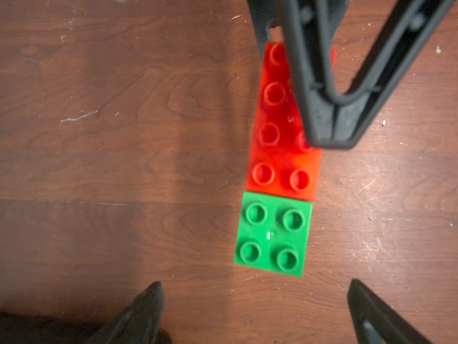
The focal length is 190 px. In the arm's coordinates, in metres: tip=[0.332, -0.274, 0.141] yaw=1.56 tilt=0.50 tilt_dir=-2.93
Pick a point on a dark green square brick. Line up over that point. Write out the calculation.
Dark green square brick: pixel (275, 219)
Going straight down, the gripper lands at: (271, 225)
Error right in the picture ~ 0.010 m
Error up in the picture ~ 0.033 m
Picture right, in the arm's axes = (cos(yaw), sin(yaw)) = (cos(1.56), sin(1.56)) = (0.011, 1.000)
Picture up, in the arm's axes = (-sin(yaw), cos(yaw)) = (-1.000, 0.011)
Move = error right * picture right + error up * picture up = 0.010 * (0.011, 1.000) + 0.033 * (-1.000, 0.011) = (-0.033, 0.010) m
Goal = tip + move = (0.332, -0.274) + (-0.033, 0.010) = (0.299, -0.264) m
Distance to move = sqrt((-0.033)**2 + 0.010**2) = 0.034 m
Lined up before the move (within 0.02 m)? 0.034 >= 0.02, so no
